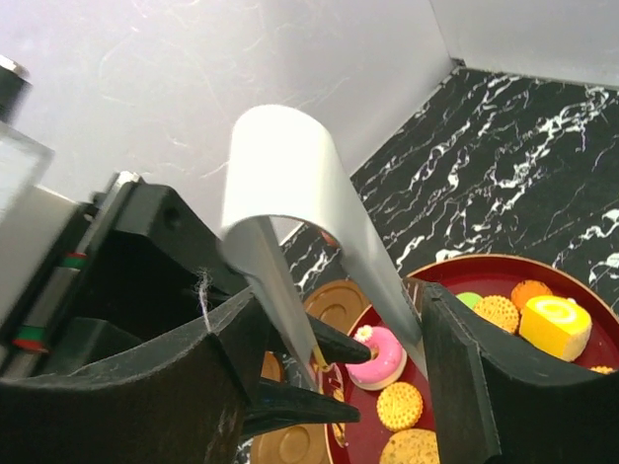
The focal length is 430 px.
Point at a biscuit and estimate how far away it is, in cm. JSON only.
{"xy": [398, 400], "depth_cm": 43.4}
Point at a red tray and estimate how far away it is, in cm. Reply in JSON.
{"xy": [486, 275], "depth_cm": 49.1}
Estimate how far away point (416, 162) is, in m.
0.68
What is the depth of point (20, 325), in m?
0.12
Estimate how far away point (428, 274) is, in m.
0.51
